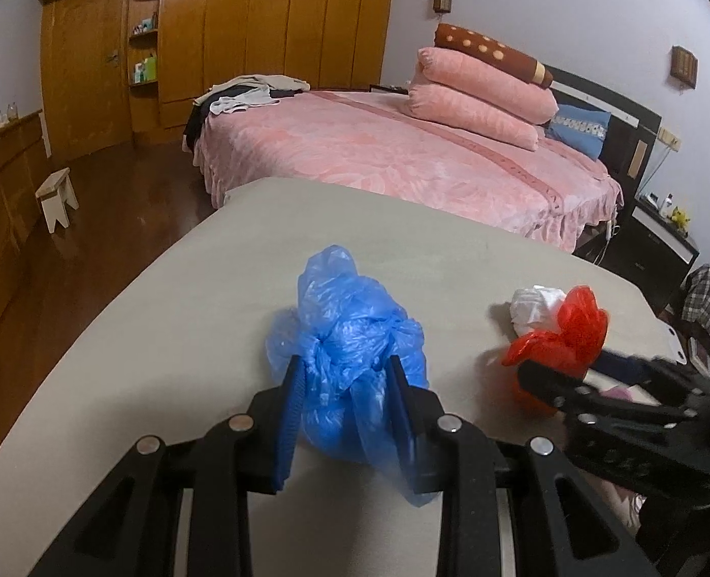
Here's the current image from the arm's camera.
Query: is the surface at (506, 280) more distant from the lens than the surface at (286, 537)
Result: yep
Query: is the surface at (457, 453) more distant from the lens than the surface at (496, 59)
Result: nope
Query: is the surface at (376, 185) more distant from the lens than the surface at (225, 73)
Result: nope
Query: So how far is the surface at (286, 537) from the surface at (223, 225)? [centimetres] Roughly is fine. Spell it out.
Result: twenty-seven centimetres
